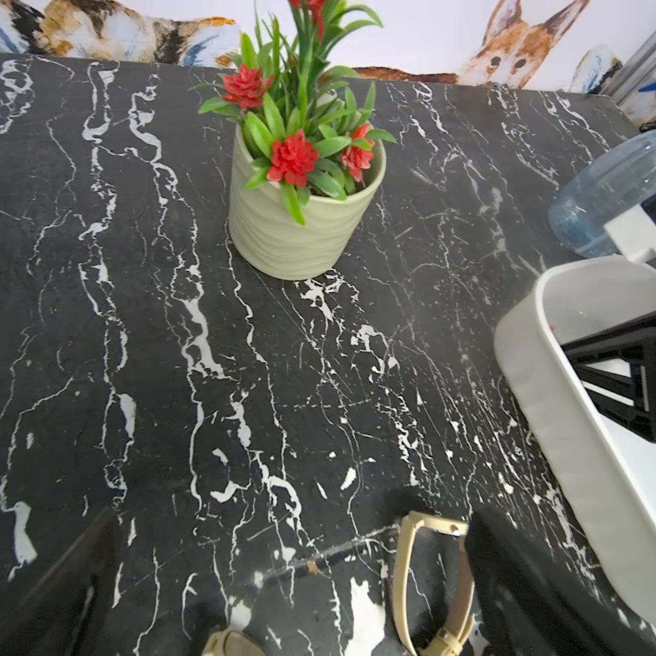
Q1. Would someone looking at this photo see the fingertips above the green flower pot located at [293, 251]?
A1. no

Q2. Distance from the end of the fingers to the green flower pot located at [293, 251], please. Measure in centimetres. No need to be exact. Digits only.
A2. 19

